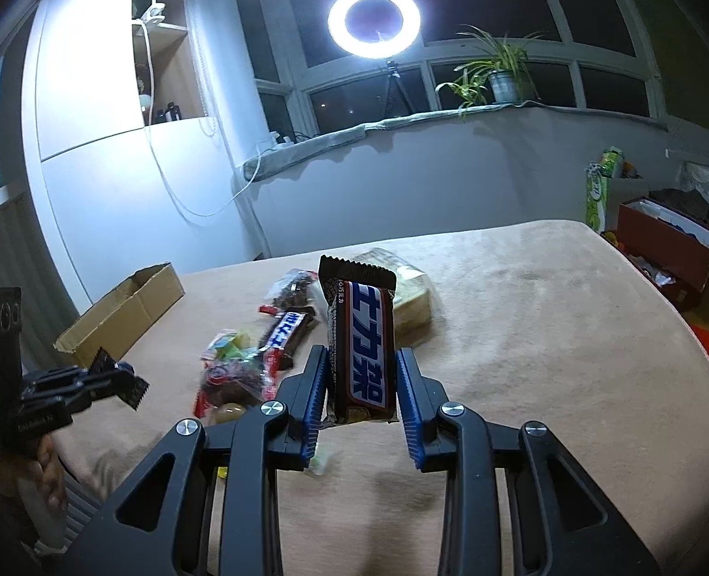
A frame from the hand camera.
The brown chocolate bar at (361, 342) — depth?
0.11 m
Tell me the distance between the surface at (300, 414) and the brown chocolate bar at (361, 342).
0.04 m
The surface at (271, 158) and the surface at (535, 231): which of them is farther from the lens?
the surface at (271, 158)
Which one is farther, camera-wise: the surface at (373, 436) or the surface at (434, 476)?
the surface at (373, 436)
What's the depth of the surface at (538, 153) in this frame?
0.61 m
